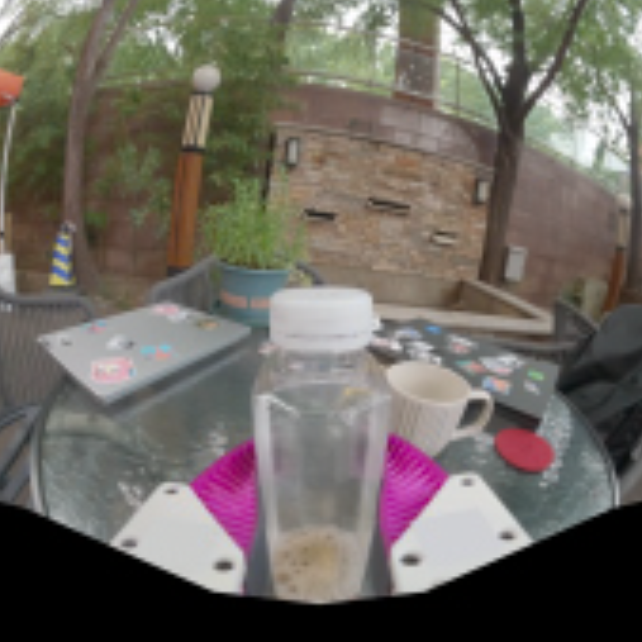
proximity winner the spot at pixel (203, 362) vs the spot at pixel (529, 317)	The spot at pixel (203, 362).
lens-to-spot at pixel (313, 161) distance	3.2 m.
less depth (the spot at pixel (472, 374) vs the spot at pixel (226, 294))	The spot at pixel (472, 374).
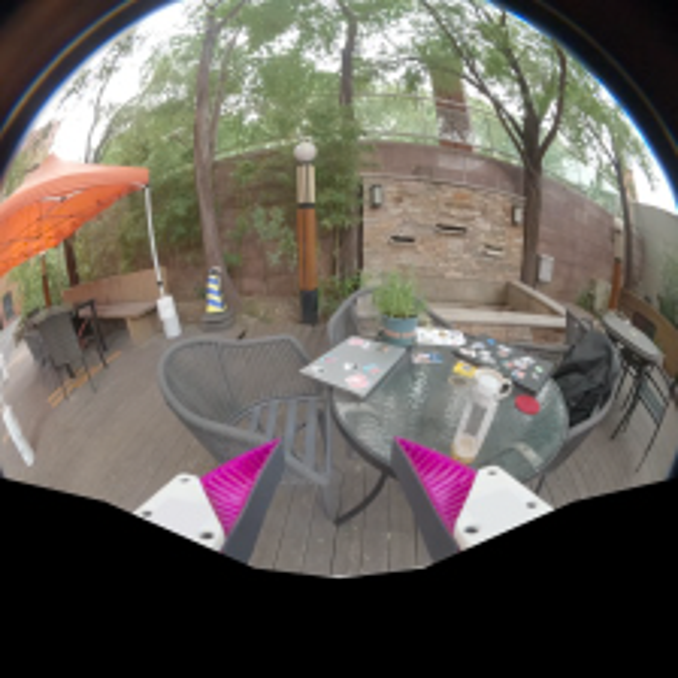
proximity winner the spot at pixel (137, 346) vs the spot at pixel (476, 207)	The spot at pixel (137, 346).
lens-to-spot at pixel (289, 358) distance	1.1 m.
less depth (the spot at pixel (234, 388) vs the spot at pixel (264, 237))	The spot at pixel (234, 388).
